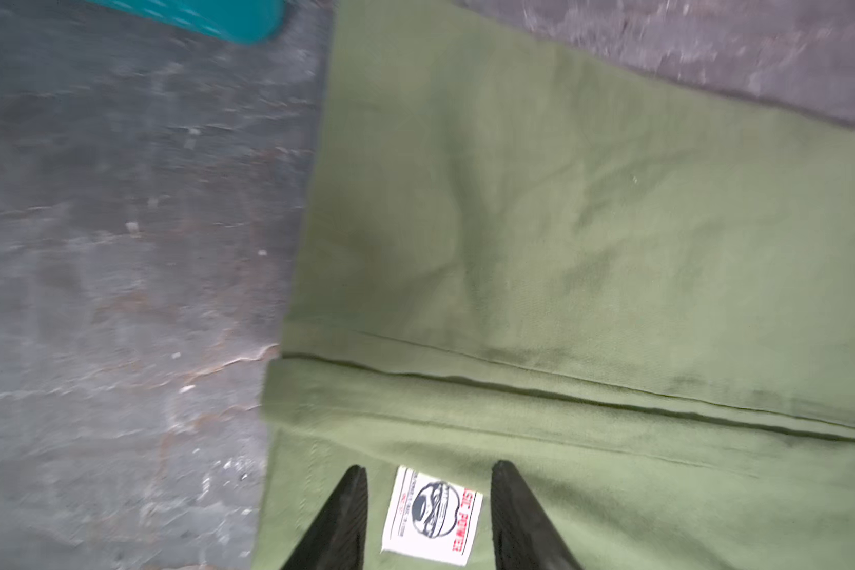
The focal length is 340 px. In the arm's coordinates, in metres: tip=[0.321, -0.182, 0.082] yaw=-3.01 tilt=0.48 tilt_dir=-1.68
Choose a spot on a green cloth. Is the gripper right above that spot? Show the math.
Green cloth: pixel (610, 283)
Going straight down, the gripper lands at: (408, 410)
Offset right in the picture ≈ 0.101 m
Offset up in the picture ≈ 0.057 m
Picture right, in the arm's axes = (cos(yaw), sin(yaw)) = (cos(-3.01), sin(-3.01)) = (-0.991, -0.131)
Picture up, in the arm's axes = (-sin(yaw), cos(yaw)) = (0.131, -0.991)
Move = offset right × picture right + offset up × picture up = 0.101 × (-0.991, -0.131) + 0.057 × (0.131, -0.991) = (-0.093, -0.070) m
New position = tip + move = (0.321, -0.182) + (-0.093, -0.070) = (0.228, -0.252) m
Distance to move = √((-0.093)² + (-0.070)²) = 0.116 m
Lined up (within 0.02 m)? 0.116 ≥ 0.02, so no
